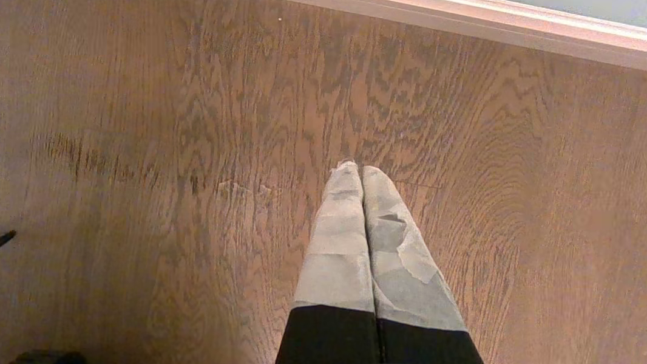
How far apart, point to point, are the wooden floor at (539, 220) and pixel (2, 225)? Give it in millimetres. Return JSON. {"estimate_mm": 805}
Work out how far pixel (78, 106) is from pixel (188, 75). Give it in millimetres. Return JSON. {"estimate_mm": 164}
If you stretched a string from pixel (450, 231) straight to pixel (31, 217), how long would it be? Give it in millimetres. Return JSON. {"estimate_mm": 623}
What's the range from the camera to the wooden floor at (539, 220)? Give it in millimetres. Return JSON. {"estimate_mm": 601}
